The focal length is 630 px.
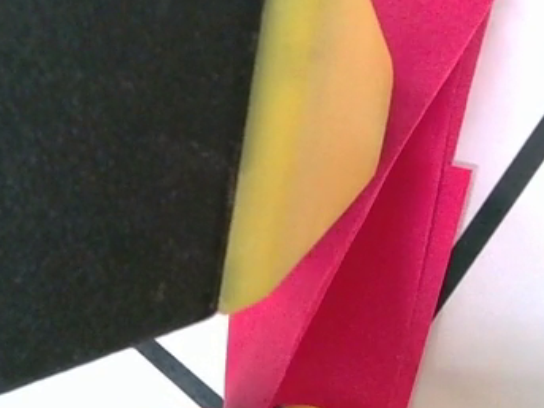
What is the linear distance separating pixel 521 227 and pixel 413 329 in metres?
0.024

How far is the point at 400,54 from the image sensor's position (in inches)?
3.77

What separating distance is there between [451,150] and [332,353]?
3.9 cm

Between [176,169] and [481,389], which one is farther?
[481,389]

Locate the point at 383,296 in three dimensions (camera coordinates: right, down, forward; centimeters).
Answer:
(1.8, 1.5, 10.1)

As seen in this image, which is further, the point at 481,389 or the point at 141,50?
the point at 481,389

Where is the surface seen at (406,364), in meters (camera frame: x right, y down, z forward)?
(0.021, 0.026, 0.101)

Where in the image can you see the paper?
(394,219)

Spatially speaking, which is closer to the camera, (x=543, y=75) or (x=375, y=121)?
(x=375, y=121)

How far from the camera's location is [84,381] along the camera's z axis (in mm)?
121

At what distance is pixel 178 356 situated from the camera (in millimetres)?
116

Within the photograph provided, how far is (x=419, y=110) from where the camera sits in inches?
3.76

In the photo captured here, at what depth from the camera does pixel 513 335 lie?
0.100 metres

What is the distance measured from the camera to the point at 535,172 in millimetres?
104

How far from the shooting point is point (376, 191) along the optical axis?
93mm

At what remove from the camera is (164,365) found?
0.383ft

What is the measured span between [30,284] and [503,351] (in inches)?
3.19
